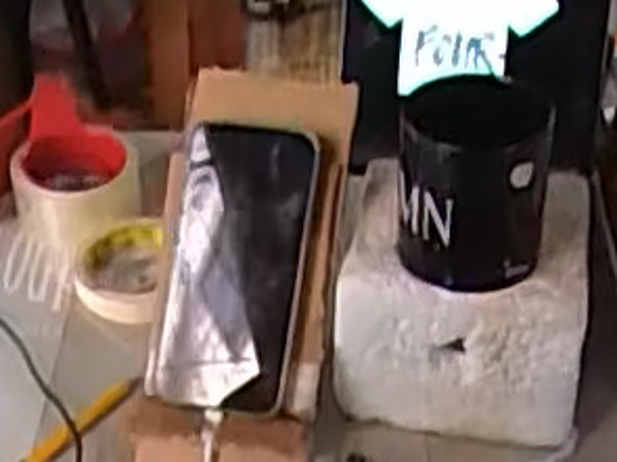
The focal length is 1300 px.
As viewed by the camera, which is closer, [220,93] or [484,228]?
[484,228]

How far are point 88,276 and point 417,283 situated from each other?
308 mm

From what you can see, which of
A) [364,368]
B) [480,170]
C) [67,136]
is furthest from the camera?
[67,136]

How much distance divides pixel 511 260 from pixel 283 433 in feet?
0.552

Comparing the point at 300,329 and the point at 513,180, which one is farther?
the point at 300,329

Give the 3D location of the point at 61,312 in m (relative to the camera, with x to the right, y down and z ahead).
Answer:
(-0.174, 0.058, 0.909)

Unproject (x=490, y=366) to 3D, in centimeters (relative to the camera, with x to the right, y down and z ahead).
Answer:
(10.5, 7.9, 77.4)

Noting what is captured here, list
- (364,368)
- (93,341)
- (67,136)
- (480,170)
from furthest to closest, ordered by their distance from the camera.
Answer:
(67,136) > (93,341) > (364,368) > (480,170)

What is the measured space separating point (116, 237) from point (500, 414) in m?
0.332

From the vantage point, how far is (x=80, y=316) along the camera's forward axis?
907 millimetres

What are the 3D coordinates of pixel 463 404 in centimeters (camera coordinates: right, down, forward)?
(9.3, 10.5, 80.0)

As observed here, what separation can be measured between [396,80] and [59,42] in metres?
2.051

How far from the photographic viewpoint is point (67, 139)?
1006 mm

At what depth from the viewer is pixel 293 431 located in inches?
30.55

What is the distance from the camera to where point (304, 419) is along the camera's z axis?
2.586 feet

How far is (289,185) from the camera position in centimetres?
82.2

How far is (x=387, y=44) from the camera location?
859 millimetres

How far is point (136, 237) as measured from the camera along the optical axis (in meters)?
0.981

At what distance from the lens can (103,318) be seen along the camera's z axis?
0.913 m

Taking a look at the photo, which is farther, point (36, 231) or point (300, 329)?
point (36, 231)

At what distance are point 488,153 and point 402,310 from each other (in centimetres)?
11.5

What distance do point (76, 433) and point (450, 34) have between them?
13.80 inches

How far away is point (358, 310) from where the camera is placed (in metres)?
0.780
